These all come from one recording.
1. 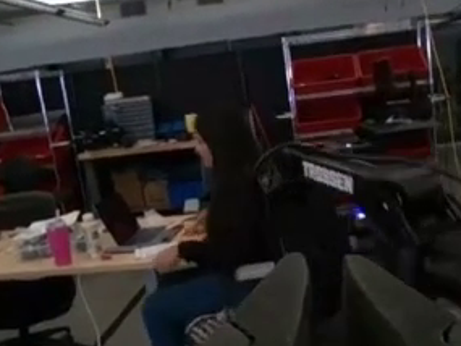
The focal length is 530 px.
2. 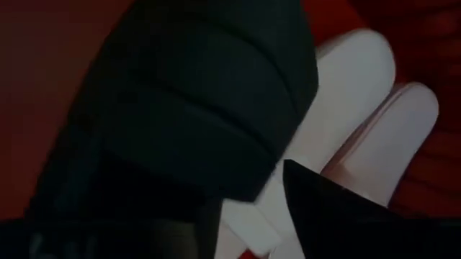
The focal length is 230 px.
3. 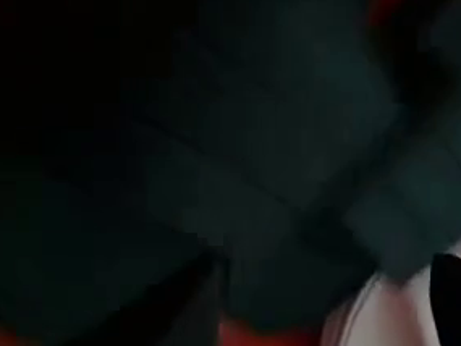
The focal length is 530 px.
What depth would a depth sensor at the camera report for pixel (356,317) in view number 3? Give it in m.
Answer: 0.25 meters
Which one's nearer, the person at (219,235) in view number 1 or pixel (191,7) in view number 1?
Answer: the person at (219,235) in view number 1
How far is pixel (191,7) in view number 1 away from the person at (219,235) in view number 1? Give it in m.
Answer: 4.00 meters
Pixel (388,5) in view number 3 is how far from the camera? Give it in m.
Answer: 0.23 meters
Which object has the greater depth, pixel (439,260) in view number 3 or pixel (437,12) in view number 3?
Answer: pixel (437,12) in view number 3
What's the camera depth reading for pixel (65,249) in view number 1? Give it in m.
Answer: 2.30 meters
